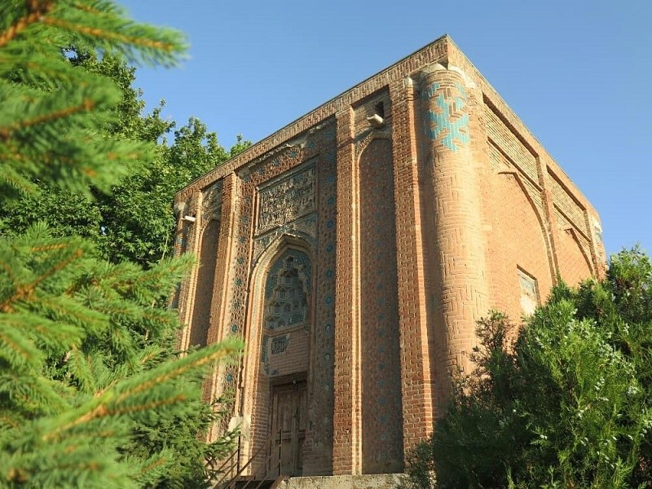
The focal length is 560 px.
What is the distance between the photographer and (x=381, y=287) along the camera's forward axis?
29.9 feet

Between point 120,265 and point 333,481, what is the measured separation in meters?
6.56

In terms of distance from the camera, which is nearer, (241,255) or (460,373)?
(460,373)

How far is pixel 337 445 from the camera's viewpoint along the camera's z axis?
841 centimetres

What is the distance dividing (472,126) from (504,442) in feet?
20.5

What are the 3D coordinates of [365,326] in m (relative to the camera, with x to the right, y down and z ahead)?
(0.64, 1.33, 9.02)

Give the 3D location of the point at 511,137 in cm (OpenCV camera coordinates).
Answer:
(385, -223, 1159)

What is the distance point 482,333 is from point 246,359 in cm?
610

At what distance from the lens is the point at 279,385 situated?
10836mm

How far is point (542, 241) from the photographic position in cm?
1170

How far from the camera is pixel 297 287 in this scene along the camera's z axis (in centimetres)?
1138

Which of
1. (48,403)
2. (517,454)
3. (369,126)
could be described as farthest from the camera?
(369,126)

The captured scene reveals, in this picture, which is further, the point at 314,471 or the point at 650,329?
the point at 314,471

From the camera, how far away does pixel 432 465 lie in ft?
18.2

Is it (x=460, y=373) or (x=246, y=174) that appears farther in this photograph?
(x=246, y=174)

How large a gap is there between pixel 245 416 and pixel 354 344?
3021 millimetres

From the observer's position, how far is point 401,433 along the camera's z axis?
7883 mm

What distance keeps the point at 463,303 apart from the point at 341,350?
2.25 metres

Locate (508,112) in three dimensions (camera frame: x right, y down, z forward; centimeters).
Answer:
(379, -273, 1155)

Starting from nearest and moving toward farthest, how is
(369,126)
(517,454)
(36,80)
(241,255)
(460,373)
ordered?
1. (36,80)
2. (517,454)
3. (460,373)
4. (369,126)
5. (241,255)

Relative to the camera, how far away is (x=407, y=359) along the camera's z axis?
806cm

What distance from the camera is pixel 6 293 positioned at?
1685 mm

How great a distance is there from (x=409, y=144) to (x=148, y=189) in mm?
10243
